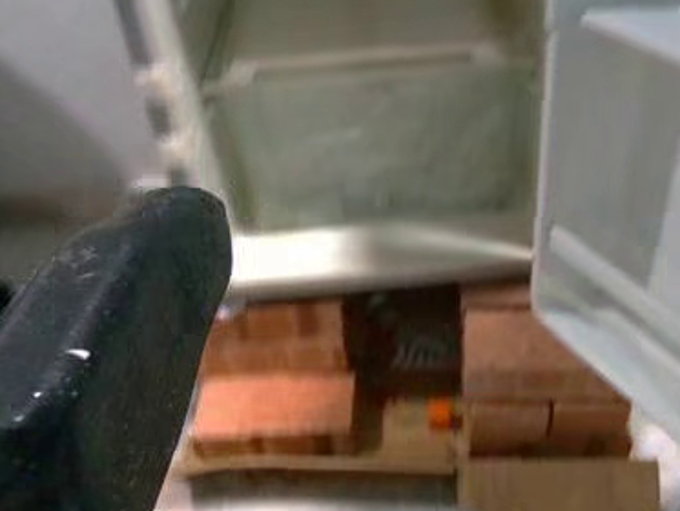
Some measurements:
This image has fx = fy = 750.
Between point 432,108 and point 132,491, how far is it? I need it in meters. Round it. 0.80 meters
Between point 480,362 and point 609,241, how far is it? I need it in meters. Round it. 0.23 meters
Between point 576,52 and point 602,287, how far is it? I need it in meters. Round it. 0.23 meters
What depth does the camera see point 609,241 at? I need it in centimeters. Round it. 69 centimeters
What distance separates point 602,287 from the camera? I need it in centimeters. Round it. 67 centimeters
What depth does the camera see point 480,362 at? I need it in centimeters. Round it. 86 centimeters
